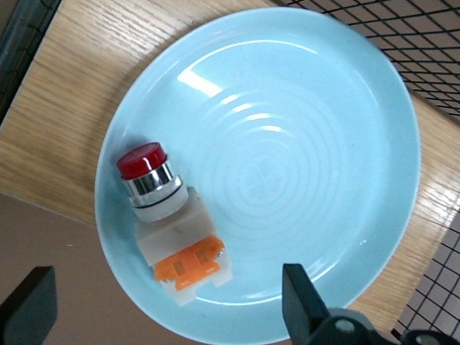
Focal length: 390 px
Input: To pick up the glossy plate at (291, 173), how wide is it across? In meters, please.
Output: 0.183 m
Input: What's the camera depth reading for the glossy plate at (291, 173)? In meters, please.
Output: Approximately 0.224 m.
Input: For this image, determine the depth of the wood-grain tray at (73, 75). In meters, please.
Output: It's about 0.187 m away.
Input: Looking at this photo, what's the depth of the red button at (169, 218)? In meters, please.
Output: I'd estimate 0.182 m.
